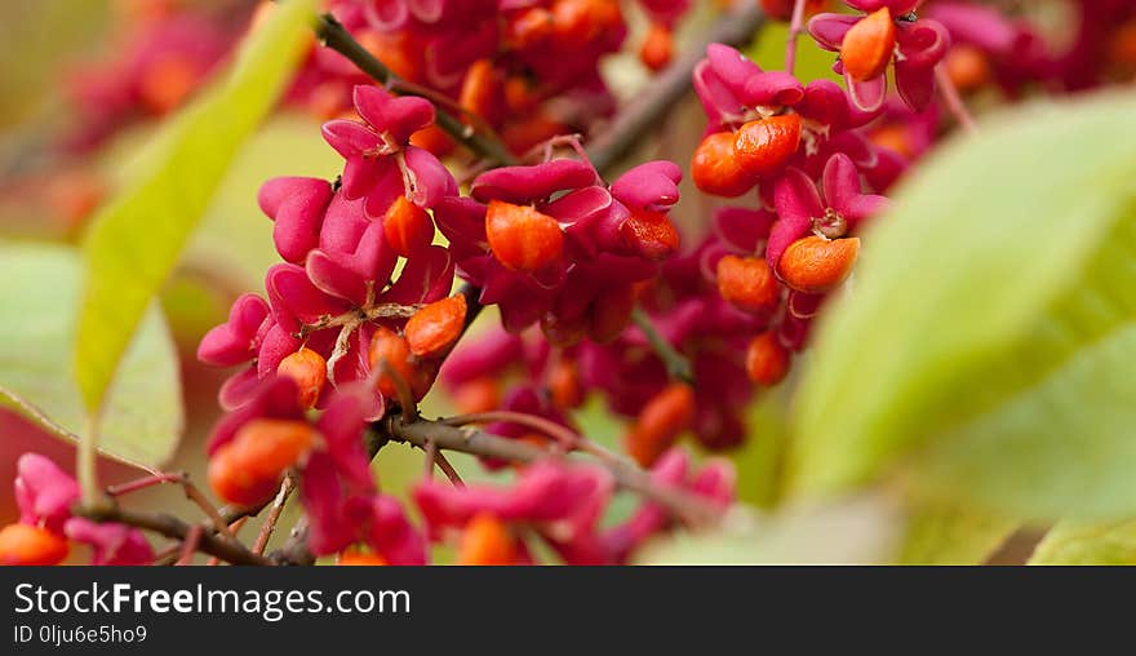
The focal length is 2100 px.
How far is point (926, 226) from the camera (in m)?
0.159
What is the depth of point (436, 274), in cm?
22.4
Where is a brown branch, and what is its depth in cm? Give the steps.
Location: (535, 453)
Edge pixels: (385, 420), (720, 513)
Apparent size = √((720 − 385)² + (513 − 420)²) = 348 px
Real size ≈ 3.3 cm
Distance = focal length × real size ÷ apparent size = 2100 × 3.3 ÷ 348 = 19.9 cm
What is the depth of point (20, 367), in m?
0.287
